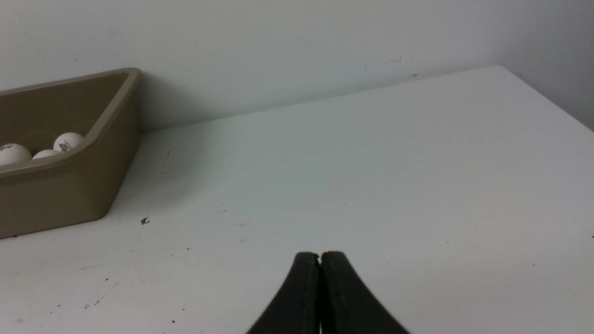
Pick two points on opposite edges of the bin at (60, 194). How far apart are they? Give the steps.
True span ≈ 15.0 cm
Edges: (19, 153), (136, 153)
Span in the image = 136 − 19 = 117 px
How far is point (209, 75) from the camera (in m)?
0.559
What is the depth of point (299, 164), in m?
0.458
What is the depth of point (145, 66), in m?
0.545
